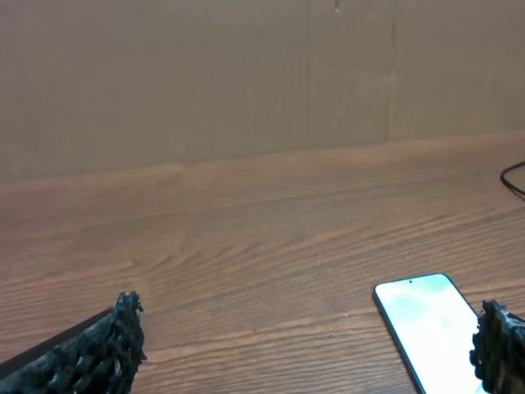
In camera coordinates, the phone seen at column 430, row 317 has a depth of 296 millimetres.
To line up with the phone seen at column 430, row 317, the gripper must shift right.
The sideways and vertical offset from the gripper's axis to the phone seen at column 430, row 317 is 98 millimetres to the right and 149 millimetres down.
